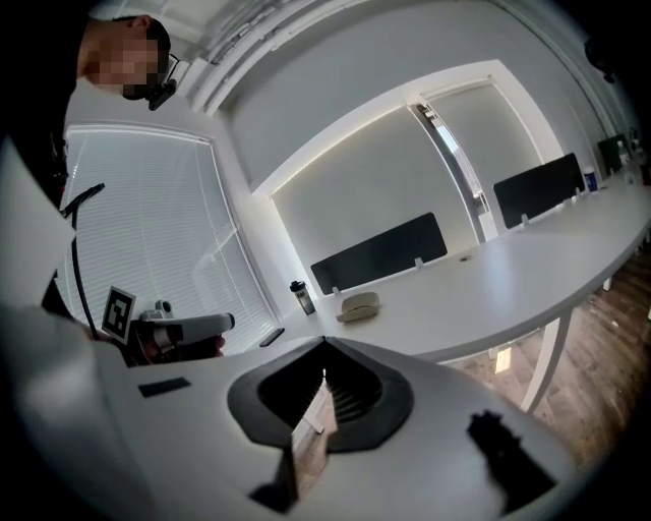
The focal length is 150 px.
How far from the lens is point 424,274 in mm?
665

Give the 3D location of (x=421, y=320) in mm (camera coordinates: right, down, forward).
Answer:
(274, 176, 388)

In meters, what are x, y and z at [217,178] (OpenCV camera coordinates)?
(-0.875, -0.644, 0.984)

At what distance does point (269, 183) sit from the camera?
3.917ft

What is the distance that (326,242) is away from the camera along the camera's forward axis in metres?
1.199

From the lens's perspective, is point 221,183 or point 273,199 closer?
point 221,183

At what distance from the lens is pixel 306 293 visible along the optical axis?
35.06 inches

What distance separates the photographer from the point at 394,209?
37.46 inches

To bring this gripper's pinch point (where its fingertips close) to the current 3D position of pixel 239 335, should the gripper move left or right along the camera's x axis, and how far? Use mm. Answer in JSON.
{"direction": "left", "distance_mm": 501}

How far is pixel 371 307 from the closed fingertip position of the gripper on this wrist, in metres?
0.483

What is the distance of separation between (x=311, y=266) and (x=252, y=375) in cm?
101.2

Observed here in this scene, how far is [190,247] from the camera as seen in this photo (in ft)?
2.332

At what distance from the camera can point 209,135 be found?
973 mm

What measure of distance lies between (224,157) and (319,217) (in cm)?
104.4

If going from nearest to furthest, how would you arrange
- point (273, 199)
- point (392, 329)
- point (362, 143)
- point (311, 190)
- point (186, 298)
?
1. point (392, 329)
2. point (186, 298)
3. point (362, 143)
4. point (311, 190)
5. point (273, 199)

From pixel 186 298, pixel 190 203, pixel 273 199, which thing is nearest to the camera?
pixel 186 298

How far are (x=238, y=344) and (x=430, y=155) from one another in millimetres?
1663

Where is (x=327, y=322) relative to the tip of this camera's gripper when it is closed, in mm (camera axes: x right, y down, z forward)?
(6, 236, 572)

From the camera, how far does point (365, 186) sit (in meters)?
0.999

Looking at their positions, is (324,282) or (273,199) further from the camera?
(273,199)

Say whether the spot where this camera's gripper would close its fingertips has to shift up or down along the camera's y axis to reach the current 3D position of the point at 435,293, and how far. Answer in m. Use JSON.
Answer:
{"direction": "down", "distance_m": 0.067}

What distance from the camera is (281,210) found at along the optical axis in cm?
132.3

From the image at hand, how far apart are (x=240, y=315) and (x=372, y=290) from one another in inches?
30.88

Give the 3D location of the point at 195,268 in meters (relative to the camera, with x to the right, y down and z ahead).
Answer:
(-0.735, 0.048, 0.705)

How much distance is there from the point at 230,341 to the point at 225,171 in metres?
1.274

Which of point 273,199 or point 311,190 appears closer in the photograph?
point 311,190

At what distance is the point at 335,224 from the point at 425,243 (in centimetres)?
64.5
